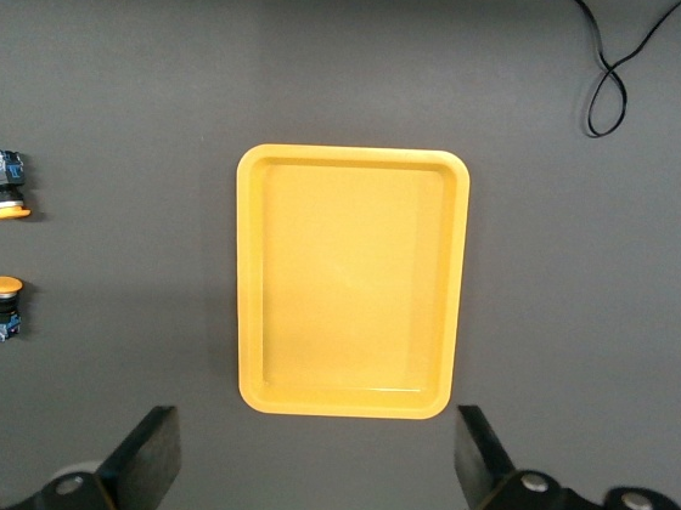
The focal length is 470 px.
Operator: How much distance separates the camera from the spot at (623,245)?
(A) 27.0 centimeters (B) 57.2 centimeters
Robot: B
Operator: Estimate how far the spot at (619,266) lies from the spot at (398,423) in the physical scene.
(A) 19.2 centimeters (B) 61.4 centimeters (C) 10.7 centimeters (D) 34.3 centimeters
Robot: D
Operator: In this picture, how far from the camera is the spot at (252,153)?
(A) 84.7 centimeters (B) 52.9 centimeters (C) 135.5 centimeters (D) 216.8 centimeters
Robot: B
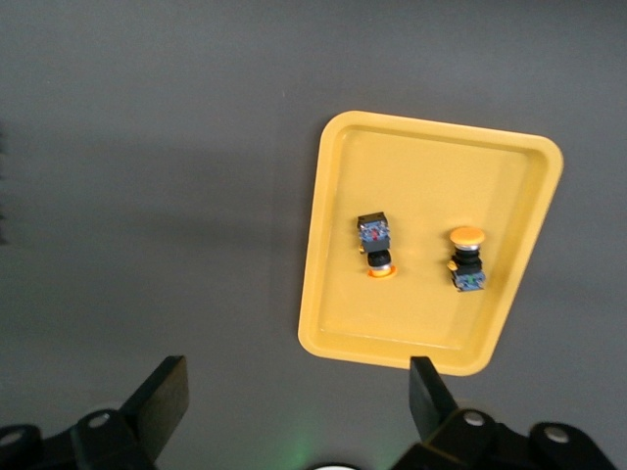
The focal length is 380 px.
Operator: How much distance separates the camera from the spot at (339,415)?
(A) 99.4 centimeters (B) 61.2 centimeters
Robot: B
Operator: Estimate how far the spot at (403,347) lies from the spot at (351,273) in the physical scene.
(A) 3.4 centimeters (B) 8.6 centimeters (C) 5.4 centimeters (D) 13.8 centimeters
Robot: D
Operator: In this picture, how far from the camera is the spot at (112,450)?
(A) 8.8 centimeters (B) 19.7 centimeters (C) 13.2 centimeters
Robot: A
